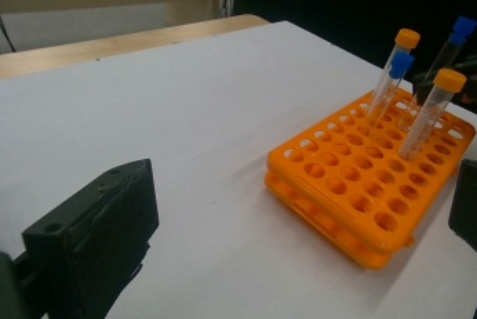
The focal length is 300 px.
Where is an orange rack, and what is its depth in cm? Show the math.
Position in the image: (361, 192)
Opposite edges: (306, 130), (431, 204)
Span in the image = sqrt((431 - 306)^2 + (204 - 130)^2) = 145 px
True span: about 12.3 cm
Depth = focal length * true span / span in the image = 300 * 12.3 / 145 = 25.4 cm
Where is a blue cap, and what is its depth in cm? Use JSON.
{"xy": [401, 60], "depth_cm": 25.2}
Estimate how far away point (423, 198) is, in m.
0.244
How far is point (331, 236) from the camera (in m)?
0.240
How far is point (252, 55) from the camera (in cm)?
49.1
